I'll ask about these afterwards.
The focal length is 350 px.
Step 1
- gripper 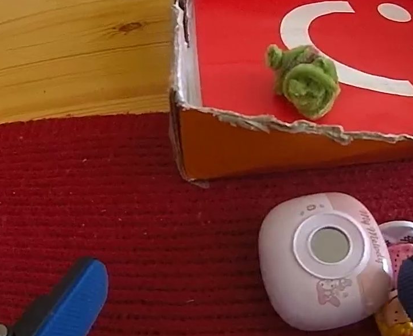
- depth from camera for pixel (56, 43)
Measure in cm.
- 25.8 cm.
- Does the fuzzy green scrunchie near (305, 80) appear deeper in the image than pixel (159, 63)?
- No.
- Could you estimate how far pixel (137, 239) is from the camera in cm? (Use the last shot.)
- 14.3 cm.
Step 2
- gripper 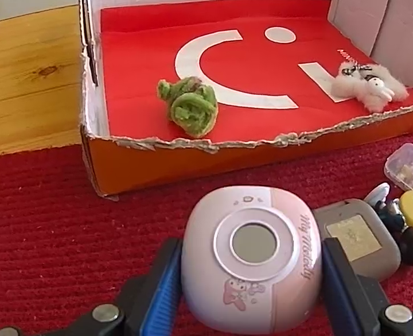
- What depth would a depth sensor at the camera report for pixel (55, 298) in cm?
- 15.1 cm.
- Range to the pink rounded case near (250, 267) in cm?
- 9.9 cm.
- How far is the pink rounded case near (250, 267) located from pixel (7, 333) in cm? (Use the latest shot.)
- 7.0 cm.
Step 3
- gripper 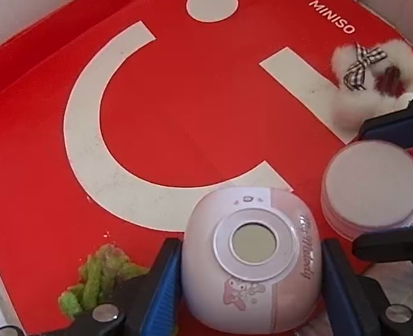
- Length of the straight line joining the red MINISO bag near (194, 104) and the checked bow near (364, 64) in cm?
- 8.6 cm.
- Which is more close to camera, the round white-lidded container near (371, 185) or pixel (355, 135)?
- The round white-lidded container near (371, 185).
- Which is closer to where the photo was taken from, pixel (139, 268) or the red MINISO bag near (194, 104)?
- Pixel (139, 268).
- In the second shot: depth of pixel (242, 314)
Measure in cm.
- 9.5 cm.
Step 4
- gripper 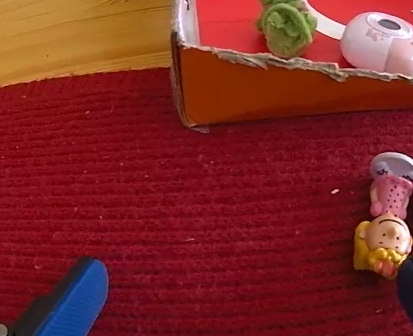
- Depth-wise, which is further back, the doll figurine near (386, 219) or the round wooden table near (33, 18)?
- The round wooden table.
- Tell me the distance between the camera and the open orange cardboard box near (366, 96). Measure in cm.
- 13.6 cm.
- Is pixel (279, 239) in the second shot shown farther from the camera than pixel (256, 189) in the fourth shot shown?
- No.
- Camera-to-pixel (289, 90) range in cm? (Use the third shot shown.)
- 17.2 cm.
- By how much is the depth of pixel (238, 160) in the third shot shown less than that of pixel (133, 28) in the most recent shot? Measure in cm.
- 6.8 cm.
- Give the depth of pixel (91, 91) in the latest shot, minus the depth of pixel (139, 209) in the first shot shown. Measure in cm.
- 3.1 cm.
